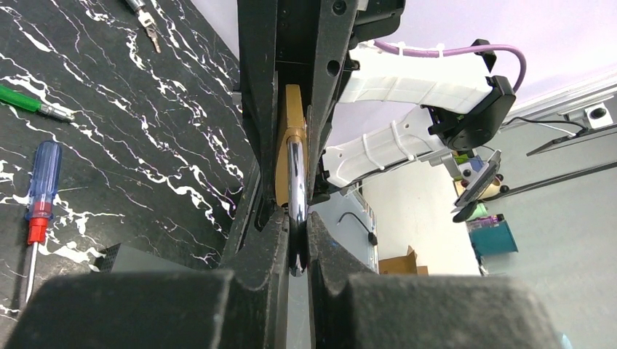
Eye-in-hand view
far object pixel (560, 78) vs pixel (405, 246)	pixel (405, 246)
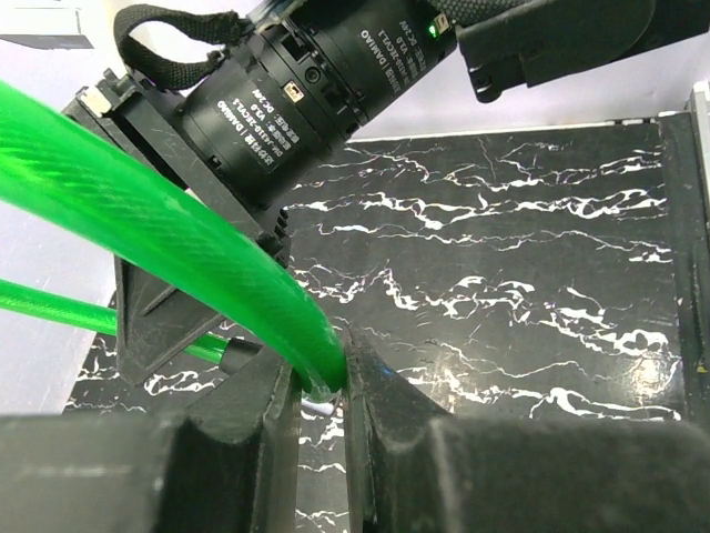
far object pixel (396, 138) vs pixel (672, 343)	pixel (396, 138)
